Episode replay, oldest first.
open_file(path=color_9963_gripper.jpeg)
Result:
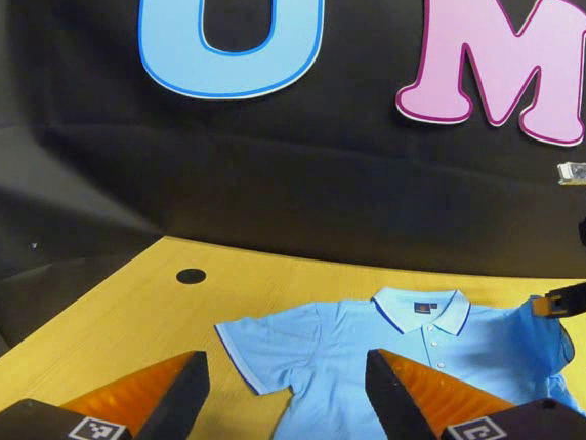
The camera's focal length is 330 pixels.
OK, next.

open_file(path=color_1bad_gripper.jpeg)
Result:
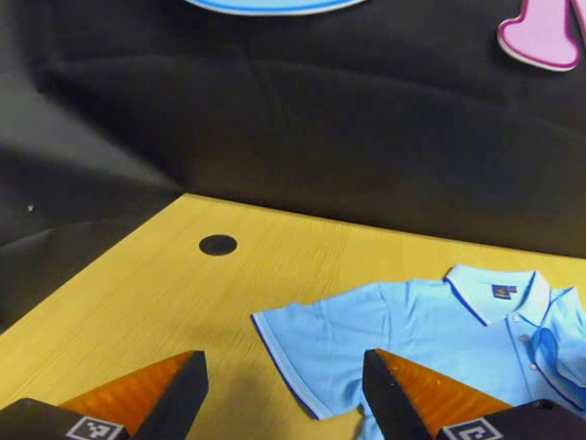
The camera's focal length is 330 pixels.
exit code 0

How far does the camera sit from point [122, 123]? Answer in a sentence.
In this image, the depth of point [122, 123] is roughly 440 millimeters.
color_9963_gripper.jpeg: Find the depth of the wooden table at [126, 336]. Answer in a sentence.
The wooden table at [126, 336] appears at a camera distance of 365 millimeters.
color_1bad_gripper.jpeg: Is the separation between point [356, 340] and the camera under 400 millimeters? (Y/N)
Y
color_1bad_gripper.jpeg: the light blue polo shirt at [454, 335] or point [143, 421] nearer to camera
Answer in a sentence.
In the depth comparison of the light blue polo shirt at [454, 335] and point [143, 421], the closer one is point [143, 421].
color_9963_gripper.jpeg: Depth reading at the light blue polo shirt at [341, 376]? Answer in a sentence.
In camera coordinates, the light blue polo shirt at [341, 376] has a depth of 346 millimeters.
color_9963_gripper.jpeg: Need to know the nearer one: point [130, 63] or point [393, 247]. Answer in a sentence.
Of point [130, 63] and point [393, 247], the camera is closer to point [130, 63].
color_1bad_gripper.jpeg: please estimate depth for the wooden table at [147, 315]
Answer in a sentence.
Relative to the camera, the wooden table at [147, 315] sits at a depth of 294 millimeters.
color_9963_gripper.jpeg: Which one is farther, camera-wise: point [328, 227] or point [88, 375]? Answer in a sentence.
Of the pair point [328, 227] and point [88, 375], the one farther out is point [328, 227].
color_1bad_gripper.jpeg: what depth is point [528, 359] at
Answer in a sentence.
The range from the camera to point [528, 359] is 255 millimeters.
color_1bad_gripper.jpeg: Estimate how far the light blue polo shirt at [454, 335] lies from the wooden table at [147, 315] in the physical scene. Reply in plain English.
Straight-line distance, the wooden table at [147, 315] to the light blue polo shirt at [454, 335]: 322 millimeters.
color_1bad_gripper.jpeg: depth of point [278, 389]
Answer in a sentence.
The distance between the camera and point [278, 389] comes out to 241 millimeters.
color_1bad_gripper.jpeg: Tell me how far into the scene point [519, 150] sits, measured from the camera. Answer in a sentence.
Point [519, 150] has a depth from the camera of 335 millimeters.
